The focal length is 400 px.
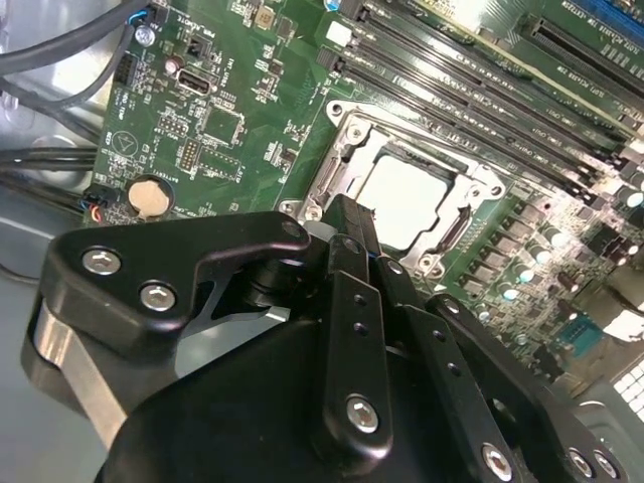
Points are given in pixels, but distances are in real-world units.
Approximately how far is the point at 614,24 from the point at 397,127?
101 mm

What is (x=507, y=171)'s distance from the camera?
0.674 ft

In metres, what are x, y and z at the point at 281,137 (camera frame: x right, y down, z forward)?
(-0.019, -0.050, 0.194)

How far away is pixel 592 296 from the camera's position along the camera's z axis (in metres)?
0.238

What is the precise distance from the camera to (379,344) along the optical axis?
81 millimetres

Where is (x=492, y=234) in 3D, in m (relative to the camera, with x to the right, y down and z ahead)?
(0.097, -0.003, 0.224)

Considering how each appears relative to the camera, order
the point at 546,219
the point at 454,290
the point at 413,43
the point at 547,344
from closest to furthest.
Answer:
1. the point at 413,43
2. the point at 546,219
3. the point at 454,290
4. the point at 547,344

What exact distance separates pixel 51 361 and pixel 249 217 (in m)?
0.054

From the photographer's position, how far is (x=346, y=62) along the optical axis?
0.173 m

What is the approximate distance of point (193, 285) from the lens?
0.077 m

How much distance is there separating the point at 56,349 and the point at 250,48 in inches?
5.80

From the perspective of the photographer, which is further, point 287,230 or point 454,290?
point 454,290

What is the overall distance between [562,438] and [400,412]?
0.036 meters

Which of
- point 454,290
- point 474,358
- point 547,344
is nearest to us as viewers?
point 474,358

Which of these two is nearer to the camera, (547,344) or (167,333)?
(167,333)

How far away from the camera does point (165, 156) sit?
0.197 meters

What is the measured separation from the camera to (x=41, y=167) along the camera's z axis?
0.206m

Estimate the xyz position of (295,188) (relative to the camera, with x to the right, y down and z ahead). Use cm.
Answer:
(-1.3, -2.6, 20.7)

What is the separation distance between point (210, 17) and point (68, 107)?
91 millimetres

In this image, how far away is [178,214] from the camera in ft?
0.698

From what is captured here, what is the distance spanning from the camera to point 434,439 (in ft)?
0.237

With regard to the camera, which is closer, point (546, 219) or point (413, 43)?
point (413, 43)

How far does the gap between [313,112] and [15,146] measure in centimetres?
16.1
